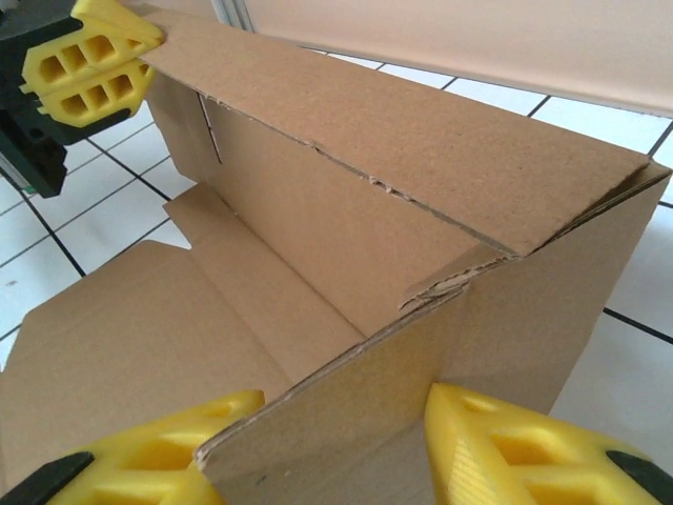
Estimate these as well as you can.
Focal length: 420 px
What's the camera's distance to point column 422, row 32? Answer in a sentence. The range from the camera to point column 422, row 32 is 478 mm.
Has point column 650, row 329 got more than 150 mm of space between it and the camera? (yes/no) Yes.
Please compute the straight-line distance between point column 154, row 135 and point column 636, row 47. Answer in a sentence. Measured point to point, point column 154, row 135 and point column 636, row 47 are 502 mm apart.
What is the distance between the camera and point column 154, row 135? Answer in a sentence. Point column 154, row 135 has a depth from the camera of 506 mm.
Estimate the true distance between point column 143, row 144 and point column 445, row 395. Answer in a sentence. The direct distance between point column 143, row 144 and point column 445, row 395 works out to 510 mm.
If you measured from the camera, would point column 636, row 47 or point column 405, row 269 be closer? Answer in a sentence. In this photo, of point column 636, row 47 and point column 405, row 269, the one closer to the camera is point column 405, row 269.
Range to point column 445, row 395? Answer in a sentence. Point column 445, row 395 sits 83 mm from the camera.
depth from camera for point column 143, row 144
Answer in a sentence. In this image, the depth of point column 143, row 144 is roughly 495 mm.
